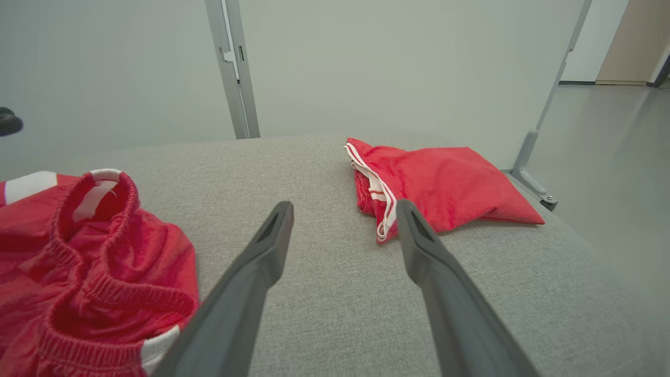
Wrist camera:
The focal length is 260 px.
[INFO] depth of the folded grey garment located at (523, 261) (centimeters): Not in this picture.
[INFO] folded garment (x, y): (439, 184)
